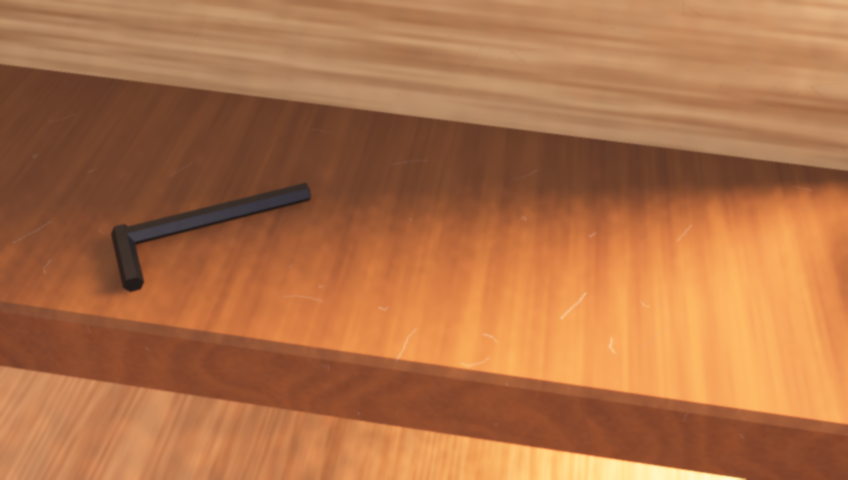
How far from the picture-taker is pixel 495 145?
10.76 inches

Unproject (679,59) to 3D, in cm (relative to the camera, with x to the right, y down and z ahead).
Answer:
(7.7, -5.5, 25.1)

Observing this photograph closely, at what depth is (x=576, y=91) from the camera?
0.266m

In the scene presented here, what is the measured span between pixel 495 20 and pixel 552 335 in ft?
0.325

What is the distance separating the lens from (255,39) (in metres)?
0.273

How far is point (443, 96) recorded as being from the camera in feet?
0.905

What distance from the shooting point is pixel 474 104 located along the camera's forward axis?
0.905ft

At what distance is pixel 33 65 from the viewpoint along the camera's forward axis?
297mm

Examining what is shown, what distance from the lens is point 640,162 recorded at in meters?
0.269

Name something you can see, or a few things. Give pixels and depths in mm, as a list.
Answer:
- hex key [193,222]: 239 mm

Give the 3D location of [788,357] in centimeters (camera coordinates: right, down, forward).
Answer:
(9.4, 3.0, 21.4)

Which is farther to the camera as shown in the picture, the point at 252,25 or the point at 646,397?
the point at 252,25

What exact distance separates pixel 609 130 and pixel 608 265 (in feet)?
0.191

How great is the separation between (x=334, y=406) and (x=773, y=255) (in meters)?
0.133

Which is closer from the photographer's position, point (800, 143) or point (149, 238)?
point (149, 238)

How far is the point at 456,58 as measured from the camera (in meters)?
0.265

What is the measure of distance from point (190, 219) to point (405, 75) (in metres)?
0.085

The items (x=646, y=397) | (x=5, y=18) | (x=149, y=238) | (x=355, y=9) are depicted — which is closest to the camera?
(x=646, y=397)
